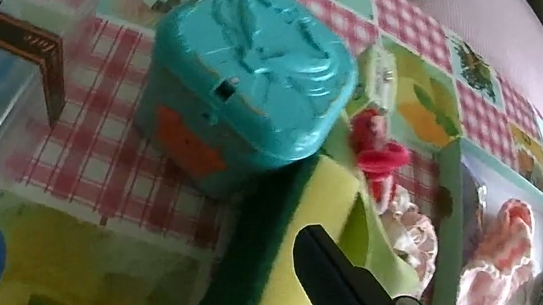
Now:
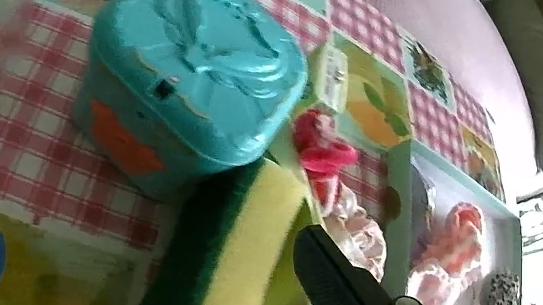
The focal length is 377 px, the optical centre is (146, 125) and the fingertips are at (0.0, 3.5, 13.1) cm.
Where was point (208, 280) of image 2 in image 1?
[268, 271]
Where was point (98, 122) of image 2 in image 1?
[163, 126]
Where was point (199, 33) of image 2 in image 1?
[255, 38]
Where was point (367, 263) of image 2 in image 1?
[422, 257]
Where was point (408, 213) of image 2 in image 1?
[460, 211]
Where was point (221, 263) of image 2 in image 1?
[280, 256]
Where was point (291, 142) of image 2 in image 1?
[347, 142]
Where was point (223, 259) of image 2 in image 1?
[281, 252]
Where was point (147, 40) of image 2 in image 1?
[207, 46]
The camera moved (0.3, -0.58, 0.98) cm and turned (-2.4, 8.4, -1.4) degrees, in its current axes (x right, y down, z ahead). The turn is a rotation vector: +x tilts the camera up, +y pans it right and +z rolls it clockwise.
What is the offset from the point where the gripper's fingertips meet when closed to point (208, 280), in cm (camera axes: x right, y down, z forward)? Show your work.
In image 1: (268, 271)
Lens distortion: too large to triangulate
Depth ≈ 12.2 cm
Right of the camera ≈ 2.2 cm
Down from the camera ≈ 5.4 cm
Offset = (right, down, depth) − fingertips = (2.2, 5.4, 12.2) − (0.0, 3.5, 13.1) = (2.2, 1.9, -0.9) cm
Would closing now pinch that exact spot? maybe
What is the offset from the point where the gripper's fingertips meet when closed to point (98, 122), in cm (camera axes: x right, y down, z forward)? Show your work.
In image 1: (163, 126)
Lens distortion: small
Without the rotation = (163, 126) rotated by (2.4, -8.4, 1.4) degrees = (108, 110)
Disparity in y = 110 − 122 = -12 px
Pixels from centre = 110 − 125 = -15 px
Depth = (focal length × move down − pixels from centre × move ahead) / disparity = (377 × (-0.58) − (-15) × 0.98) / (-12) = (-218.66 − (-14.7)) / (-12) = -203.96 / (-12) = 17.0 cm
Right of the camera = (x − centre x) × depth / focal length = (98 − 146) × 17.0 / 377 = -2.2 cm
Down from the camera = (y − centre y) × depth / focal length = (122 − 125) × 17.0 / 377 = -0.1 cm
Offset = (right, down, depth) − fingertips = (-2.2, -0.1, 17.0) − (0.0, 3.5, 13.1) = (-2.2, -3.6, 3.9) cm
Would closing now pinch that exact spot? no
